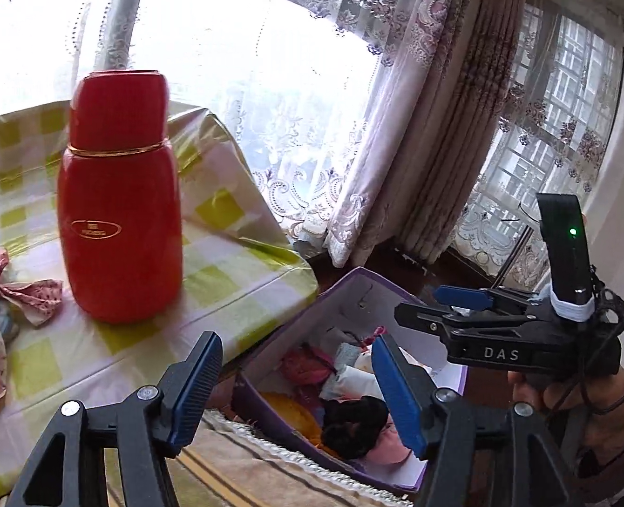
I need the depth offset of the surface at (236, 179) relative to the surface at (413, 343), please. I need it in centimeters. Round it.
-8
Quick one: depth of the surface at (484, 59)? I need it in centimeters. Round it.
111
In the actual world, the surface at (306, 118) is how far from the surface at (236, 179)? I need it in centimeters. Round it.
68
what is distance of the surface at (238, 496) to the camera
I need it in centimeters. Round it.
12
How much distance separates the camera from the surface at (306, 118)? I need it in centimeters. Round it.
97
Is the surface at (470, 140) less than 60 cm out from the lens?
no
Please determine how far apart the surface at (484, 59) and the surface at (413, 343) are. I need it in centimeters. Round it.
161
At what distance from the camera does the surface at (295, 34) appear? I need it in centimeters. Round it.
69
